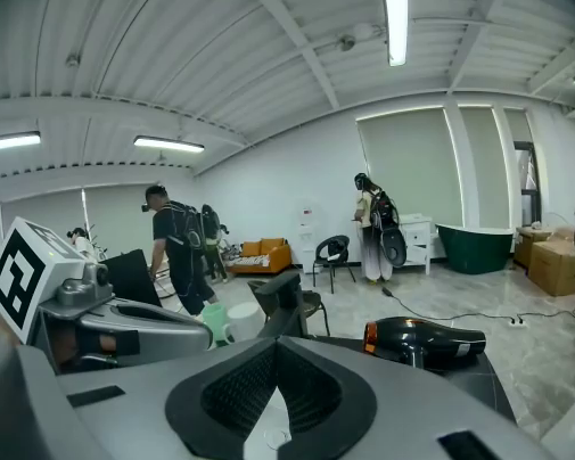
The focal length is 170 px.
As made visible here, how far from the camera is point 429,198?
2.323m

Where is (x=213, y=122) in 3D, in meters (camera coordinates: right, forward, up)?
(-1.190, 2.517, 1.800)

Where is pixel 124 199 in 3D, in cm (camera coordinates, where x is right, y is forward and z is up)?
(-348.4, 287.9, 76.0)

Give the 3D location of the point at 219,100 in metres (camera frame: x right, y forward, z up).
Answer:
(-0.925, 2.060, 1.831)

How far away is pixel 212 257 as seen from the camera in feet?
11.240

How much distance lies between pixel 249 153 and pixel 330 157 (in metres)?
1.705

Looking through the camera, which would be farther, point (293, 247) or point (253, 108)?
point (293, 247)

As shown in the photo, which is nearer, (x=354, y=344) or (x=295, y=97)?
(x=354, y=344)

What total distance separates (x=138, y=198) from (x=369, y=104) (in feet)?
16.126

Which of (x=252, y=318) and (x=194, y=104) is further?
(x=194, y=104)

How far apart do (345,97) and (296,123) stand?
92.1 cm

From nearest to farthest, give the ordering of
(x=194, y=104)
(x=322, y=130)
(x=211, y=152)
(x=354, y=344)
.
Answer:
(x=354, y=344) < (x=194, y=104) < (x=322, y=130) < (x=211, y=152)

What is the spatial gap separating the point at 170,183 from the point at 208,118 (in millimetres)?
2165

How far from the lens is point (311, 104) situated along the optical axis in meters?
2.594

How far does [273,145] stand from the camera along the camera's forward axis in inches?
129.15

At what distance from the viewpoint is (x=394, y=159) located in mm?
2497

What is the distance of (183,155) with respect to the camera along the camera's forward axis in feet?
11.288

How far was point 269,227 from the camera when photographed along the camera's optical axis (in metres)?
3.560

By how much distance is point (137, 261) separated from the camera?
3.490 feet

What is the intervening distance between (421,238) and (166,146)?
12.526 ft

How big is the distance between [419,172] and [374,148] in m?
0.825

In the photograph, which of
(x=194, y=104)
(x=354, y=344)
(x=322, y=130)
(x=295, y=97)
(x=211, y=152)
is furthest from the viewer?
(x=211, y=152)

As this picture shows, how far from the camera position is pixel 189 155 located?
139.53 inches
